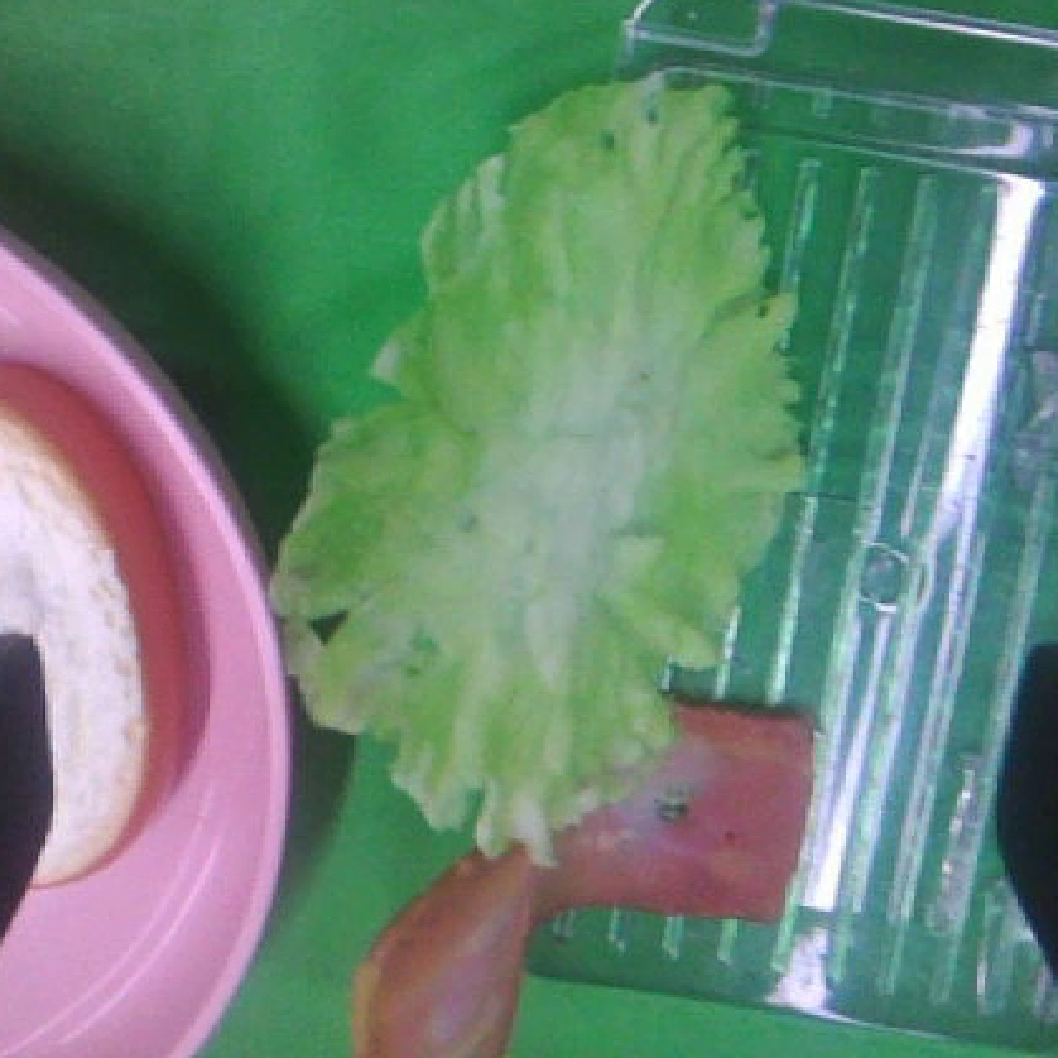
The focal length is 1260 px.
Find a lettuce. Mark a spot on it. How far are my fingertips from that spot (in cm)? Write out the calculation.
Where the fingertips would meet: pixel (535, 734), depth ≈ 12.0 cm
Lettuce: pixel (536, 529), depth ≈ 18.1 cm
Ahead = object depth − fingertip depth = 18.1 − 12.0 = 6.1 cm
Right of the fingertips ≈ 0.0 cm
Down from the fingertips ≈ -1.4 cm
Total distance = √(ahead² + right² + down²) = √(6.1² + 0.0² + (-1.4)²) = 6.3 cm
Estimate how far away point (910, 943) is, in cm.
25.3
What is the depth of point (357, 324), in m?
0.234
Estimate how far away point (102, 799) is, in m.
0.226
